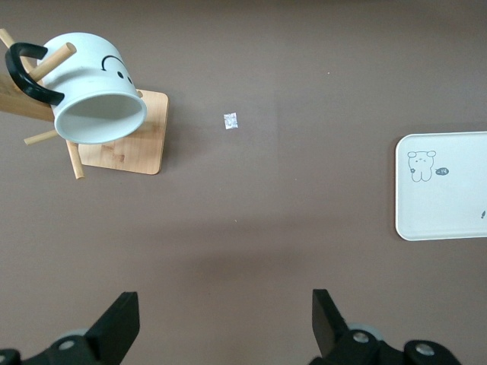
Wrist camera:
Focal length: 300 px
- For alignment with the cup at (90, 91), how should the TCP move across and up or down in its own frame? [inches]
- Shift 5.3 in left and 5.5 in up.
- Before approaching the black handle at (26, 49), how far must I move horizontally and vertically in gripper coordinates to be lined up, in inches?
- You'd move 7.5 in left and 7.0 in up.
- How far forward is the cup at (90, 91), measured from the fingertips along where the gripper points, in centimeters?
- About 12.1 cm, forward only.
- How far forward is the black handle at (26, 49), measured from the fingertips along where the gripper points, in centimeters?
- 11.9 cm along the approach axis.
